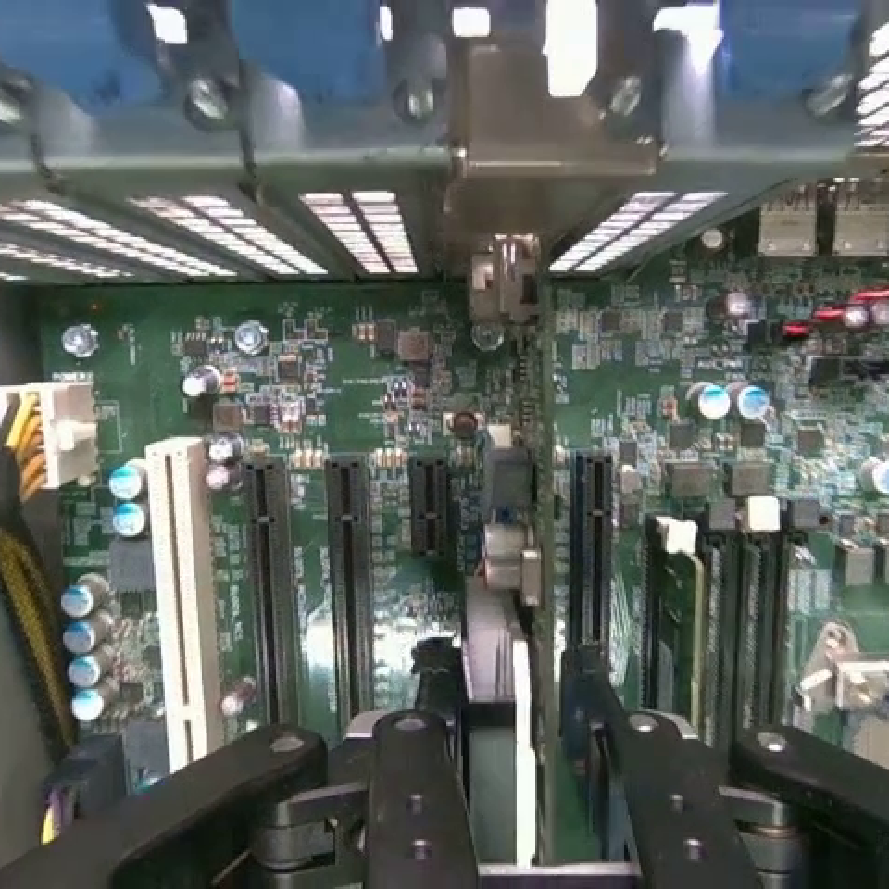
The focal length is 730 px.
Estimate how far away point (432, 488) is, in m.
0.183
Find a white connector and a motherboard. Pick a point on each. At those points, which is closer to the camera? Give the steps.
White connector: at (65, 402), depth ≈ 16.7 cm
Motherboard: at (806, 476), depth ≈ 19.0 cm
Comparison: 16.7 < 19.0
Closer to the camera: white connector
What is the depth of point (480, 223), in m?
0.104
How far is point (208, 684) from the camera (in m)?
0.183
